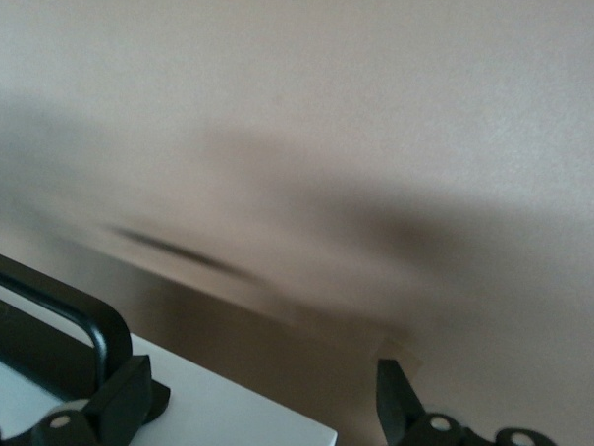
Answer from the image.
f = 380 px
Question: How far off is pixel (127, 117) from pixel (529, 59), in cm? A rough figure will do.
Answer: 30 centimeters

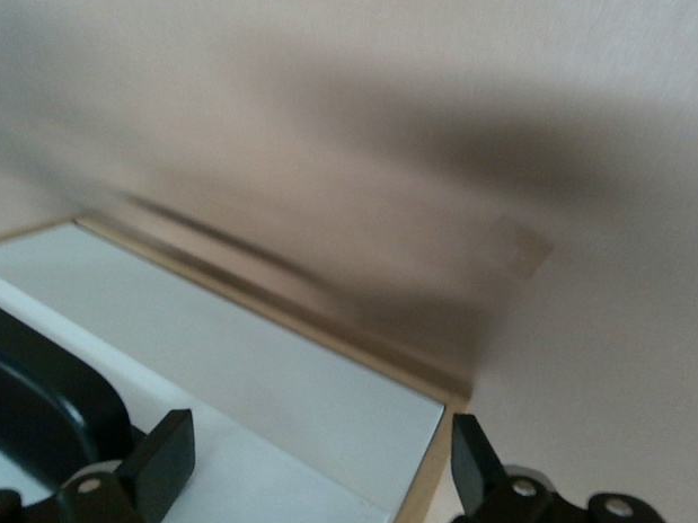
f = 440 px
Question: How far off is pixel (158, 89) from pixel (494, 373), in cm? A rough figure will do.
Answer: 26 centimeters

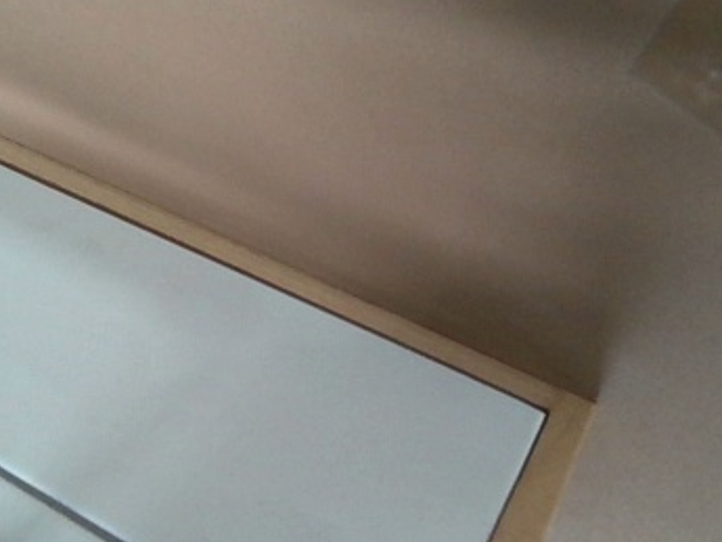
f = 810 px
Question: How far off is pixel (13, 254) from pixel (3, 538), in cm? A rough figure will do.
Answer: 10 centimeters

